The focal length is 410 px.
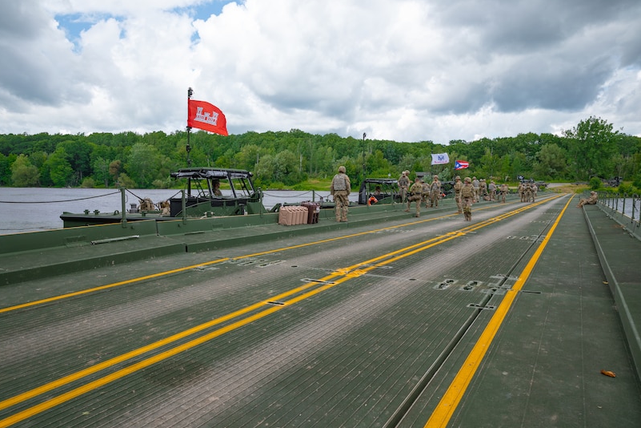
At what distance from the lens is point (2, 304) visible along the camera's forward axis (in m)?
5.87

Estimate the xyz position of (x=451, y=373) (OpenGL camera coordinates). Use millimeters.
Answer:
(1211, -1475, -3800)

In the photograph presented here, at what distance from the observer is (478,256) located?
32.9 feet

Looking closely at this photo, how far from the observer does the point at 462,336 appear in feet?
15.5

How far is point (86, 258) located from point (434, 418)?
7779mm

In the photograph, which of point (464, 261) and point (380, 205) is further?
point (380, 205)

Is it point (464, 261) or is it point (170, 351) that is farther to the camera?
point (464, 261)

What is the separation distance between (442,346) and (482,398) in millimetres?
1035

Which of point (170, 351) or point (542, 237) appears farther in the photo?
point (542, 237)

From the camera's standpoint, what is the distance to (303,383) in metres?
3.60

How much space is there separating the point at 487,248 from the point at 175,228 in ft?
29.5

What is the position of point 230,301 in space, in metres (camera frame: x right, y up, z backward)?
(-1.32, -1.28, -6.00)

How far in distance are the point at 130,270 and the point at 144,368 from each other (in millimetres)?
4857

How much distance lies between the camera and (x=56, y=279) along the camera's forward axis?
7.44 metres

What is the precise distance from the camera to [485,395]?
11.3 feet

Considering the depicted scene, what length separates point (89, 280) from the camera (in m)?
7.30

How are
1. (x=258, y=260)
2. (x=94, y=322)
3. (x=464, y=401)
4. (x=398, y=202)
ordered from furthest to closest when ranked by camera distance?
1. (x=398, y=202)
2. (x=258, y=260)
3. (x=94, y=322)
4. (x=464, y=401)

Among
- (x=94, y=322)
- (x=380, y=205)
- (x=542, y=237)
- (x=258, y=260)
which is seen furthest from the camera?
(x=380, y=205)

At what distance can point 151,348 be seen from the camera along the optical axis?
4.33 meters

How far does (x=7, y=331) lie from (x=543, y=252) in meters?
11.1

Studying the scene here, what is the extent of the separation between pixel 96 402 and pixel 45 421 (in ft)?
1.14

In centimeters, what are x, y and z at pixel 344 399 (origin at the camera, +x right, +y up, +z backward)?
(19, -150, -334)

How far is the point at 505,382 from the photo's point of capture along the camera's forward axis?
12.0ft
